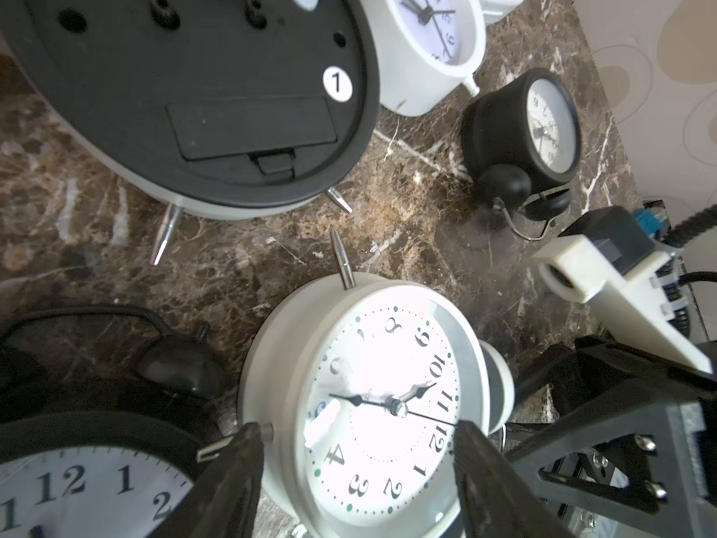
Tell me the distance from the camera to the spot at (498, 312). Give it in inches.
approx. 9.5 inches
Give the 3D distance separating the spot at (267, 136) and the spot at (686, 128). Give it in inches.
approx. 22.8 inches
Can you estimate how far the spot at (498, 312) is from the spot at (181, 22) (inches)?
approx. 9.7 inches
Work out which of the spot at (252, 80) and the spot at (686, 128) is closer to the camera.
the spot at (252, 80)
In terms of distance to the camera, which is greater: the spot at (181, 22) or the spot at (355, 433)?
the spot at (355, 433)
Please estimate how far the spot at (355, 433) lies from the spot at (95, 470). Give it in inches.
approx. 3.3 inches
